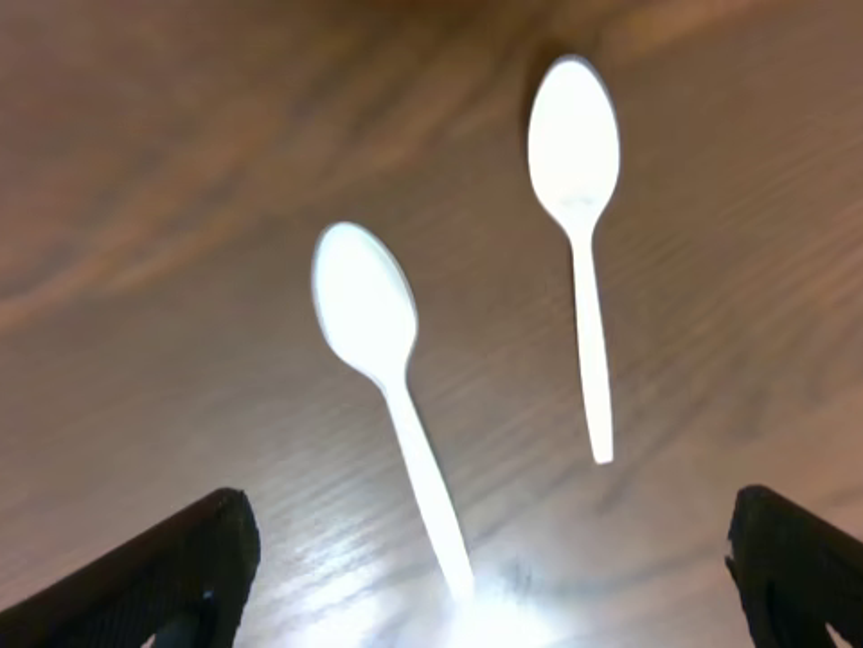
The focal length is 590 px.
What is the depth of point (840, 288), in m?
0.269
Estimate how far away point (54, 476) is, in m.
0.237
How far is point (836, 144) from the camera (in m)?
0.261
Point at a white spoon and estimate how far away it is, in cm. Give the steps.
Pixel: (362, 294)
Endpoints: (339, 223), (448, 585)
Span in pixels = sqrt((448 - 339)**2 + (585 - 223)**2) = 378 px
Physical span ~ 16.7 cm
Distance = focal length * physical span / span in pixels = 590 * 16.7 / 378 = 26.1 cm
